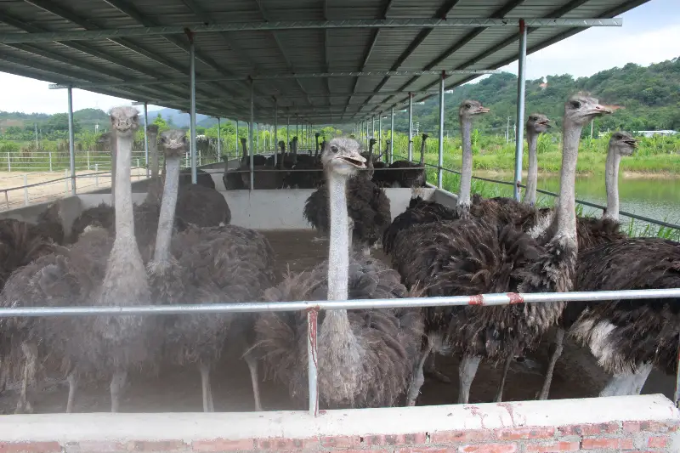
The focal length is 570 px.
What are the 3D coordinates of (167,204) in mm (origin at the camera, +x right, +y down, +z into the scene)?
(-1081, -139, 3561)

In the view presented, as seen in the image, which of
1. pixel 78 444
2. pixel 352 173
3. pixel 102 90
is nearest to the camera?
pixel 78 444

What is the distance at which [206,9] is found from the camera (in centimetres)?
655

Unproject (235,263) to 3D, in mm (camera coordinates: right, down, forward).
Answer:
(-736, 262, 3973)

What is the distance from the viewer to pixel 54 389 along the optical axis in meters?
4.30

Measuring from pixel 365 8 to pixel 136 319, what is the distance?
197 inches

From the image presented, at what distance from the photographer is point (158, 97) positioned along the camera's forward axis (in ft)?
51.2

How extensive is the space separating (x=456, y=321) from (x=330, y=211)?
119cm

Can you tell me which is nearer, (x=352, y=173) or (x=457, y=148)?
(x=352, y=173)

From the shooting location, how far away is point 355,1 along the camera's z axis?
6477mm

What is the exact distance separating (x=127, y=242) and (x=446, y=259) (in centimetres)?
199

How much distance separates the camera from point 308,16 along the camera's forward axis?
23.5 ft

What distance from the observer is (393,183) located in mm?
12547

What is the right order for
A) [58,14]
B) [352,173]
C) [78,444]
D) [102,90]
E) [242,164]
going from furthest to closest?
[242,164] → [102,90] → [58,14] → [352,173] → [78,444]

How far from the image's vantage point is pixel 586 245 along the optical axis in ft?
14.5

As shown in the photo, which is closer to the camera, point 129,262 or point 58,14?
point 129,262

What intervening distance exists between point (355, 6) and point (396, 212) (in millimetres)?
5072

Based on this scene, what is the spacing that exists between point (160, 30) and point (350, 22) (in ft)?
7.53

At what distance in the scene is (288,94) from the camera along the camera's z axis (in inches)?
650

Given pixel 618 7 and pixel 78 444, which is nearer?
pixel 78 444

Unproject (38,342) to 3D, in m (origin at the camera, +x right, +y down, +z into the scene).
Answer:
(-1.79, 0.69, 3.36)

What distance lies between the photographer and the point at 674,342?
2859 millimetres

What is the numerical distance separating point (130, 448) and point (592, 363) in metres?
3.89
